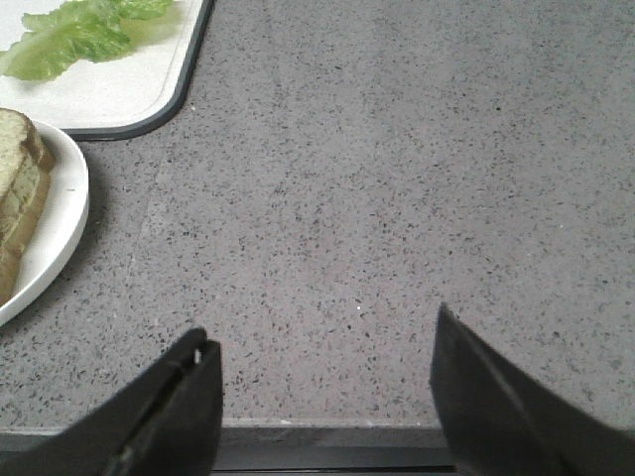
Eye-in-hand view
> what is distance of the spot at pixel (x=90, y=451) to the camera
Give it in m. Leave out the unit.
0.068
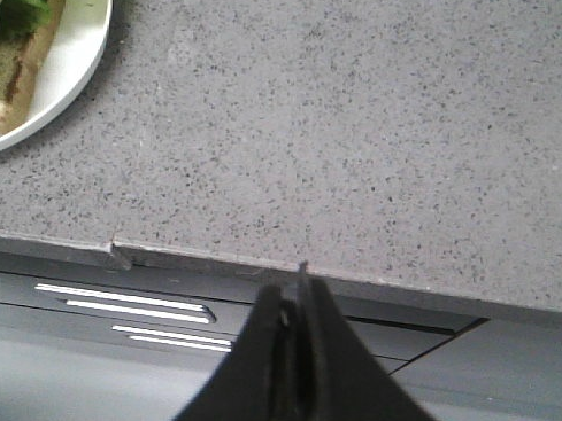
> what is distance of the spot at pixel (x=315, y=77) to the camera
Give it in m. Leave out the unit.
0.320
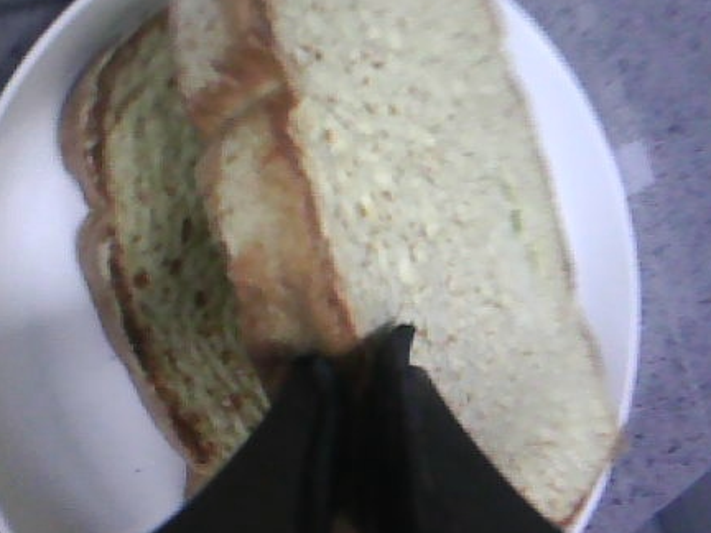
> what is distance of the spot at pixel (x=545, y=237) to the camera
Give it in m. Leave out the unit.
0.173
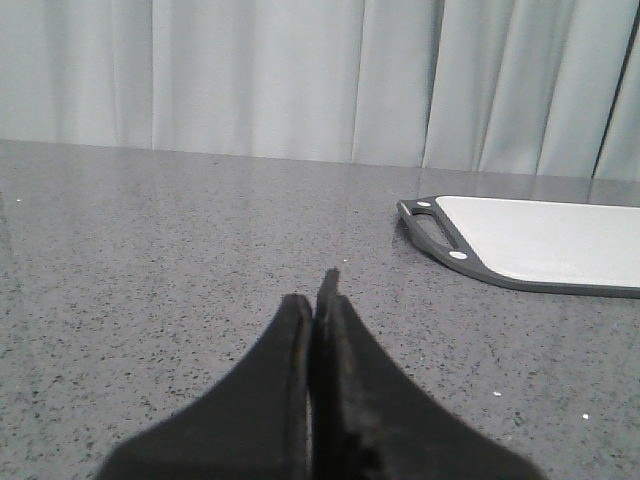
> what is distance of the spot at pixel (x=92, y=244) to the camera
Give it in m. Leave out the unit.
0.420
